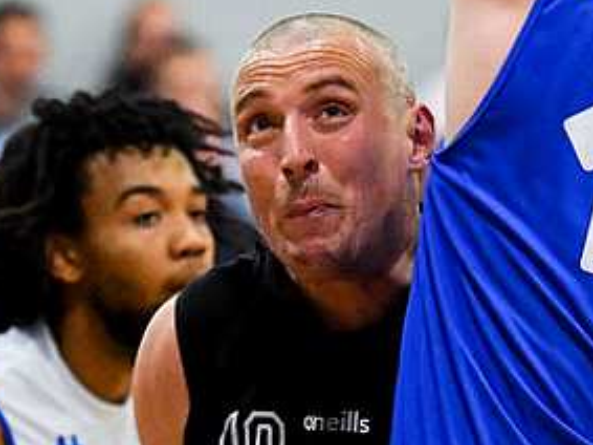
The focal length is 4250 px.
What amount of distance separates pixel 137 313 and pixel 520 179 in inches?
104

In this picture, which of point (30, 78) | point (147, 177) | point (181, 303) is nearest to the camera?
point (181, 303)

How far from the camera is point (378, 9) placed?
19.8 meters

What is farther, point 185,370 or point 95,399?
point 95,399

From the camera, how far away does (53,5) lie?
18620 mm

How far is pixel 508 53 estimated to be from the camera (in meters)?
6.23

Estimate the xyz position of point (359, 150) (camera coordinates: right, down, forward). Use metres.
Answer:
(0.10, -0.12, 6.85)

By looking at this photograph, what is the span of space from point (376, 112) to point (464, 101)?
63 cm

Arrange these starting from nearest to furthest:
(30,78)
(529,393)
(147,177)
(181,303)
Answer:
1. (529,393)
2. (181,303)
3. (147,177)
4. (30,78)

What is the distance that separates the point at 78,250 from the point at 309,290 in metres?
1.79

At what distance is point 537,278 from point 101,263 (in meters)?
2.70

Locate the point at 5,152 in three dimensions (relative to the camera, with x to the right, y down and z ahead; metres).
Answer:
(-0.62, -0.15, 9.12)

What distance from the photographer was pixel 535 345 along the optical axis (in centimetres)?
617

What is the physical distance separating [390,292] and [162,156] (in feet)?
5.82

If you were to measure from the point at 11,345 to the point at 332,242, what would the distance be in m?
2.23

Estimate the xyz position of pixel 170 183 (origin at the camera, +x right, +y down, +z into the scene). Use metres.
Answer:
(-0.26, -0.08, 8.78)

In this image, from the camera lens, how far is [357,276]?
702cm

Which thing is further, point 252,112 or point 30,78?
point 30,78

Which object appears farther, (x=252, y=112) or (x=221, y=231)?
(x=221, y=231)

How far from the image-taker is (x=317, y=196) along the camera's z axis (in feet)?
22.2

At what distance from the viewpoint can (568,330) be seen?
6.17m

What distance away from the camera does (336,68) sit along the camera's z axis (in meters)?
6.87

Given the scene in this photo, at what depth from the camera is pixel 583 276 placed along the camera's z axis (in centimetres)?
620
